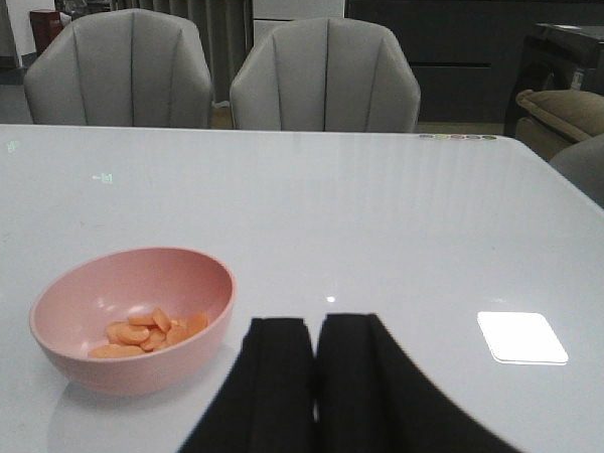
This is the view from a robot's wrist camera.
please estimate depth for the bowl at x=136, y=314
Measure in cm.

39.6

Which is nearer to the camera, would you say: the spot at pixel x=8, y=404 or the spot at pixel x=457, y=338?

spot at pixel x=8, y=404

Estimate how far from the lens the spot at pixel x=193, y=29 is. Measure in cm.

132.0

I need to know if the spot at pixel x=549, y=195 is closer than 140 cm to the camera.

Yes

Estimate the distance from the camera to the spot at pixel x=278, y=39. Measure in cm.

127.0

Camera-to-spot at pixel x=331, y=91 range? Measure in cm.

130.8

